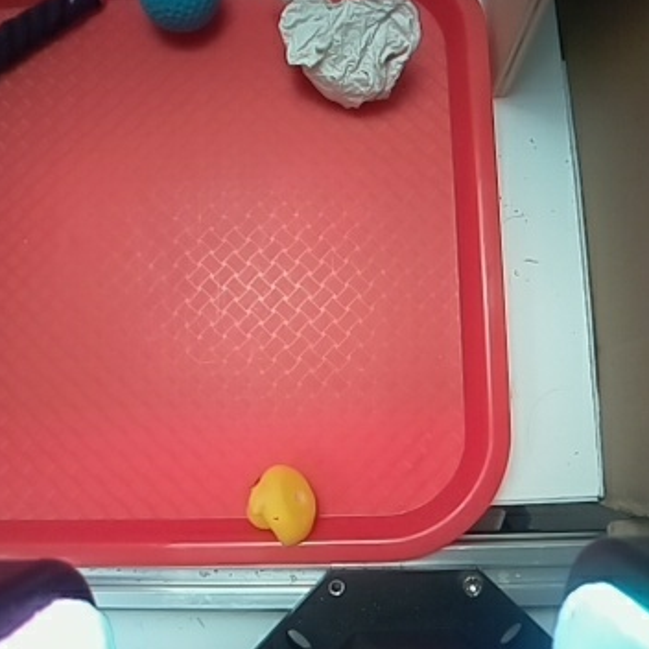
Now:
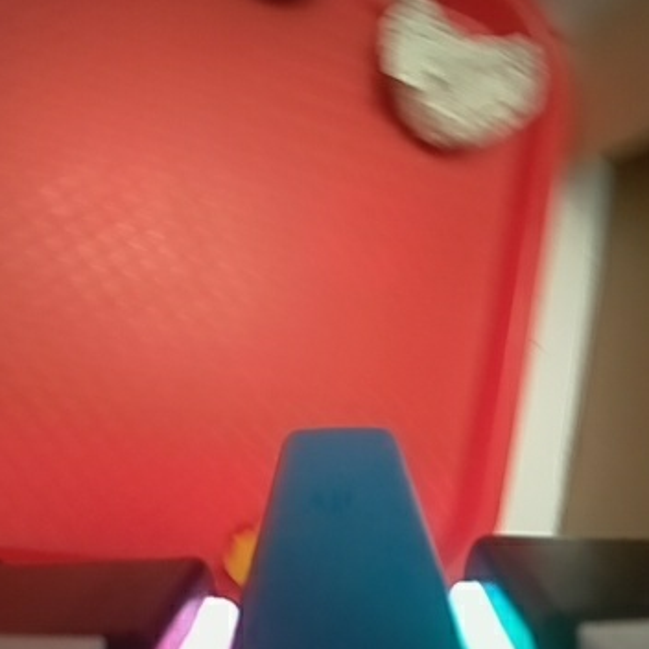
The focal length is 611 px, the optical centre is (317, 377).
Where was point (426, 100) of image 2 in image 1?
[328, 71]
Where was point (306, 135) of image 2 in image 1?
[243, 138]
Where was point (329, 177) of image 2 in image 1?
[270, 166]
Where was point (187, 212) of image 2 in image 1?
[162, 231]
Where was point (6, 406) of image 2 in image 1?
[63, 412]
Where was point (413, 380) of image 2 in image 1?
[391, 315]
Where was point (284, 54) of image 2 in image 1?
[210, 82]
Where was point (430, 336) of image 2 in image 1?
[398, 272]
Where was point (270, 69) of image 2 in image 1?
[201, 98]
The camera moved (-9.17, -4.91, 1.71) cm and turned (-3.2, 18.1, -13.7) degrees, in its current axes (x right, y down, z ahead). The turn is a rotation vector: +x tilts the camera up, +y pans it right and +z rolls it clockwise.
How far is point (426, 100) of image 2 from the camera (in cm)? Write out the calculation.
Match in image 1: (328, 71)
Lens distortion: small
With the camera's turn undone = (328, 71) rotated by (3.2, -18.1, 13.7) degrees = (211, 7)
Parallax in x = 211 − 426 = -215 px
Pixels from centre = 211 − 317 = -106 px
Depth = (focal length × move right − pixels from centre × move ahead) / parallax = (611 × (-9.17) − (-106) × 1.71) / (-215) = (-5602.87 − (-181.26)) / (-215) = -5421.61 / (-215) = 25.2 cm
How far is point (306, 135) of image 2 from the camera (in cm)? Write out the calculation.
Match in image 1: (243, 138)
Lens distortion: small
With the camera's turn undone = (243, 138) rotated by (3.2, -18.1, 13.7) degrees = (102, 40)
Parallax in x = 102 − 306 = -204 px
Pixels from centre = 102 − 317 = -215 px
Depth = (focal length × move right − pixels from centre × move ahead) / parallax = (611 × (-9.17) − (-215) × 1.71) / (-204) = (-5602.87 − (-367.65)) / (-204) = -5235.22 / (-204) = 25.7 cm
